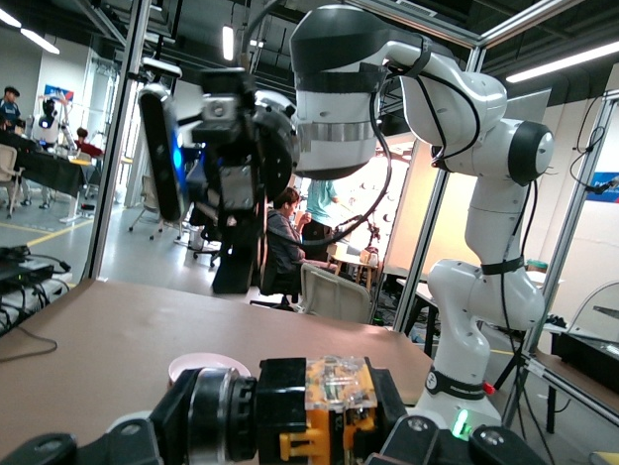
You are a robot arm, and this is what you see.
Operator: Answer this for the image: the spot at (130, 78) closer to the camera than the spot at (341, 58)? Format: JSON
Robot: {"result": false}
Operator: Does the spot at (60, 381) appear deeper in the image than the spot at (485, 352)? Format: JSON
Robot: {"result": false}
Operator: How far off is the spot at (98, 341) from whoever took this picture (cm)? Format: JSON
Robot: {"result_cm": 94.5}
